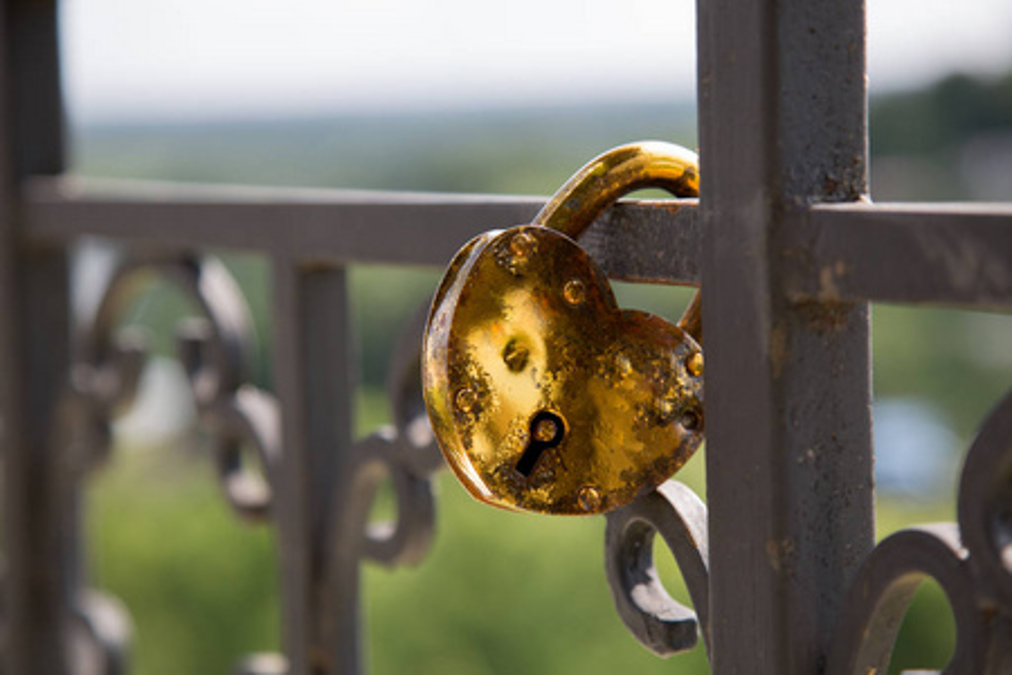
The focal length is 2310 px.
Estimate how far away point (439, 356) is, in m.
0.539
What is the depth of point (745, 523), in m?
0.544
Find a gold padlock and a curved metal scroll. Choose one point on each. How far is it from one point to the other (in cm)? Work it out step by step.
Gold padlock: at (563, 358), depth ≈ 54.5 cm
Curved metal scroll: at (201, 363), depth ≈ 89.4 cm
Offset in the image plane ≈ 13.2 cm
Depth offset = 89.4 - 54.5 = 34.9 cm
Total distance = √(offset in the image plane² + depth offset²) = √(13.2² + 34.9²) = 37.3 cm
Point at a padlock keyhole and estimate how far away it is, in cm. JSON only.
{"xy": [540, 439], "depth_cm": 54.6}
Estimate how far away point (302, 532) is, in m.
0.793
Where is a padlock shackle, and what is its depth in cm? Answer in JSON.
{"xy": [619, 185], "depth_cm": 57.1}
